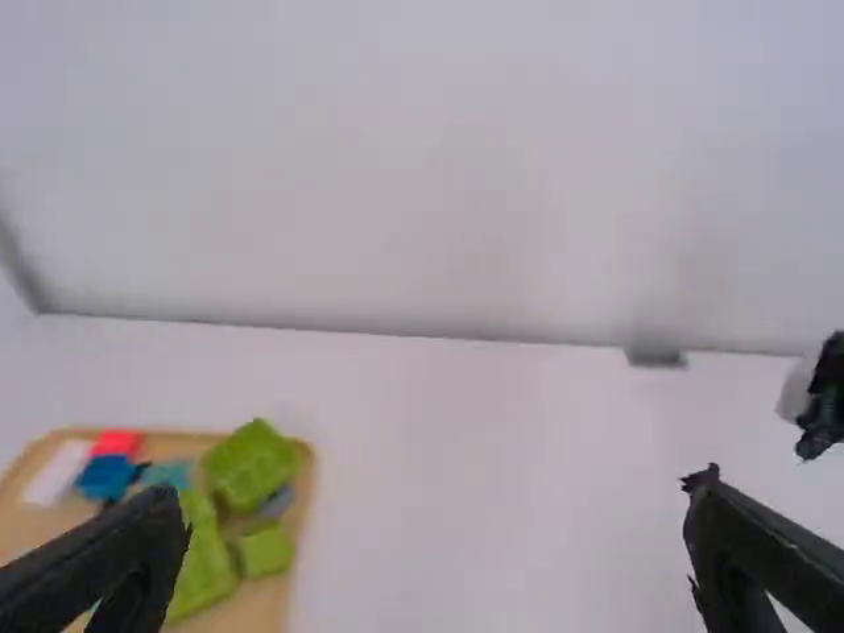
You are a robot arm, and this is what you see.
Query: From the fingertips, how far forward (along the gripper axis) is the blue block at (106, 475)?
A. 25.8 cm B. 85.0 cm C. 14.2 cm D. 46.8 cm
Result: A. 25.8 cm
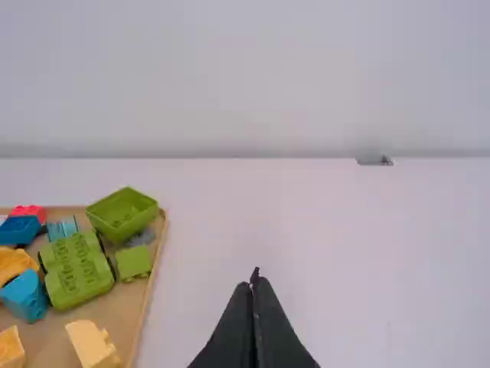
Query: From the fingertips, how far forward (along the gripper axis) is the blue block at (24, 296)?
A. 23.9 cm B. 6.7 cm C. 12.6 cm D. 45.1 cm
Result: C. 12.6 cm
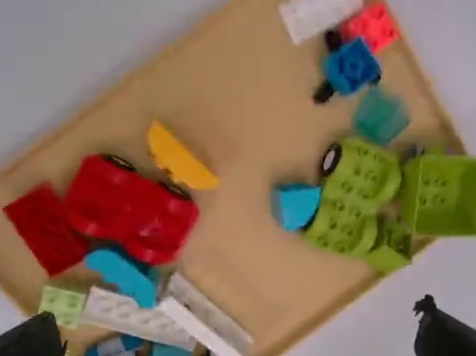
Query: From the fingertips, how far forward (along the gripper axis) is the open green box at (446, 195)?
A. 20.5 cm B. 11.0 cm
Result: A. 20.5 cm
